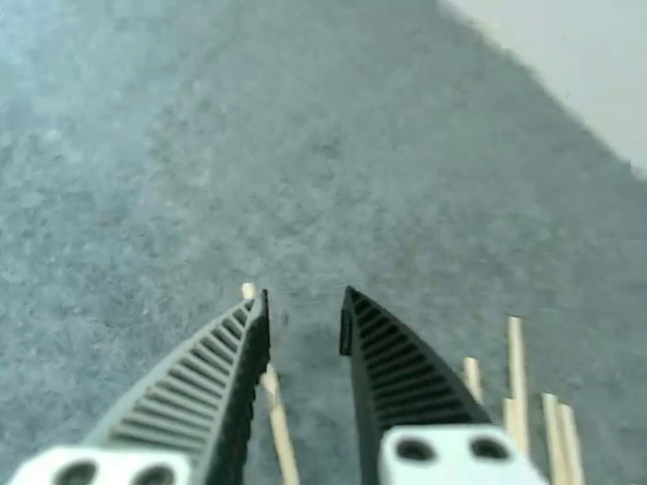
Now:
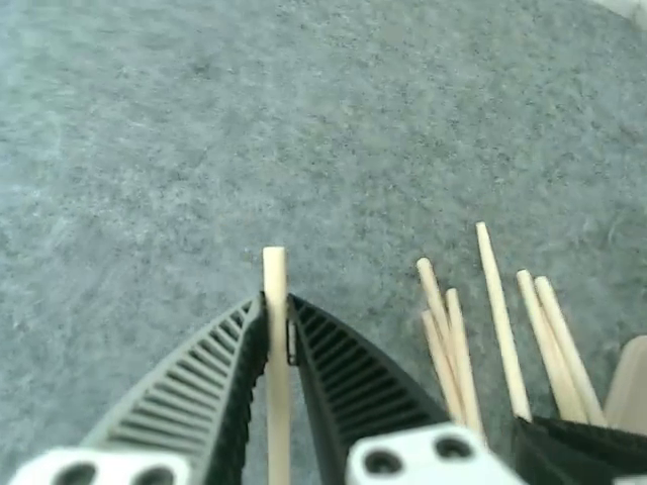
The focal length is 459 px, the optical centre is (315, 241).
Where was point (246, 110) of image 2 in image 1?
[350, 184]
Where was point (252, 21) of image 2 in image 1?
[374, 112]
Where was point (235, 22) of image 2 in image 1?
[360, 109]
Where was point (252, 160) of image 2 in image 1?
[344, 227]
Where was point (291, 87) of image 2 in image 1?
[390, 176]
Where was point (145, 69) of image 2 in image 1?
[282, 124]
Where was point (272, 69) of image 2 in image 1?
[379, 156]
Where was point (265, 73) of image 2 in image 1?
[373, 158]
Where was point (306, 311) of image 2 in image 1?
on the gripper
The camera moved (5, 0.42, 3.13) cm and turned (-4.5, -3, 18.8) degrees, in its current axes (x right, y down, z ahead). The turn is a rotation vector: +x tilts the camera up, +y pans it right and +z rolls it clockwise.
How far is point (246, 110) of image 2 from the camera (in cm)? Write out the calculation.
Match in image 1: (350, 184)
Lens distortion: small
Corrected for the turn = (350, 184) rotated by (4.5, 3, -18.8) degrees = (348, 135)
Disparity in x = 348 - 246 = 102 px
Pixels from centre = 348 - 315 = 33 px
Depth = (focal length × move right - pixels from centre × move ahead) / disparity = (459 × 5 - 33 × 3.13) / 102 = (2295 - 103.29) / 102 = 2191.71 / 102 = 21.5 cm
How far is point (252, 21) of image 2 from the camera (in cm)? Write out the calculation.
Match in image 1: (374, 112)
Lens distortion: small
Corrected for the turn = (374, 112) rotated by (4.5, 3, -18.8) degrees = (348, 55)
Disparity in x = 348 - 252 = 96 px
Pixels from centre = 348 - 315 = 33 px
Depth = (focal length × move right - pixels from centre × move ahead) / disparity = (459 × 5 - 33 × 3.13) / 96 = (2295 - 103.29) / 96 = 2191.71 / 96 = 22.8 cm
